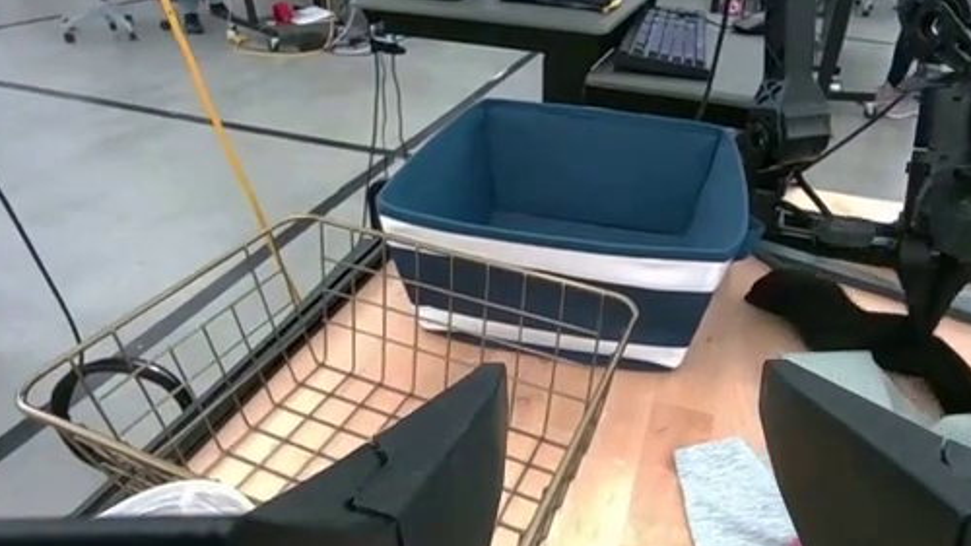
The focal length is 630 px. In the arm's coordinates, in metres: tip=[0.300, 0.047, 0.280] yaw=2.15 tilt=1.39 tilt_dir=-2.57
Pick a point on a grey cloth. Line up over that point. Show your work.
Grey cloth: pixel (742, 529)
Going straight down, the gripper lands: below the picture
Gap right in the picture ≈ 0.113 m
Gap up in the picture ≈ 0.180 m
Picture right, in the arm's axes = (cos(yaw), sin(yaw)) = (cos(2.15), sin(2.15)) = (-0.547, 0.837)
Picture up, in the arm's axes = (-sin(yaw), cos(yaw)) = (-0.837, -0.547)
Move = gap right × picture right + gap up × picture up = 0.113 × (-0.547, 0.837) + 0.180 × (-0.837, -0.547) = (-0.212, -0.004) m
New position = tip + move = (0.300, 0.047) + (-0.212, -0.004) = (0.088, 0.043) m
Length of the move = √((-0.212)² + (-0.004)²) = 0.212 m
Lined up before the move (within 0.02 m)? 0.212 ≥ 0.02, so no
